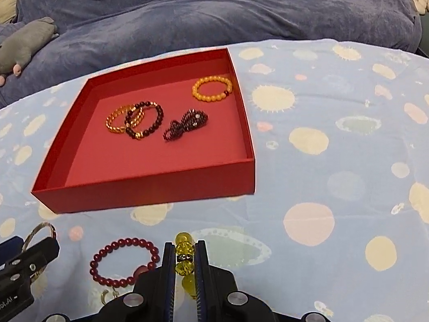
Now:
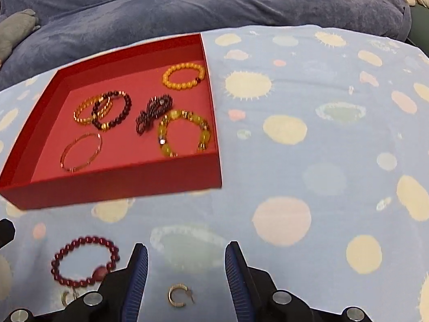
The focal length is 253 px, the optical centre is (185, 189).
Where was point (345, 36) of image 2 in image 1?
[360, 50]
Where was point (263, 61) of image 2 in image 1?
[286, 75]
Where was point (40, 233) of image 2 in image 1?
[77, 236]
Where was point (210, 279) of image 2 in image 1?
[246, 277]
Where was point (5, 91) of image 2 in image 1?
[29, 97]
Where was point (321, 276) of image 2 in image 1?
[344, 273]
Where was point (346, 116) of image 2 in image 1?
[363, 128]
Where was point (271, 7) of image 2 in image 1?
[287, 19]
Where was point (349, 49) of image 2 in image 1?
[364, 63]
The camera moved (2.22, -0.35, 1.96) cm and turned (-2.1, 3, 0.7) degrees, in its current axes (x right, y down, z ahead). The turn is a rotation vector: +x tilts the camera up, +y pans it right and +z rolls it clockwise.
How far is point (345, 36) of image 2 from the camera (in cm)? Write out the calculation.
Match in image 1: (360, 50)
Lens distortion: too large to triangulate
Estimated depth ≈ 35.2 cm
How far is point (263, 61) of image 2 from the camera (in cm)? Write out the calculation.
Match in image 1: (286, 75)
Lens distortion: too large to triangulate
Estimated depth ≈ 32.8 cm
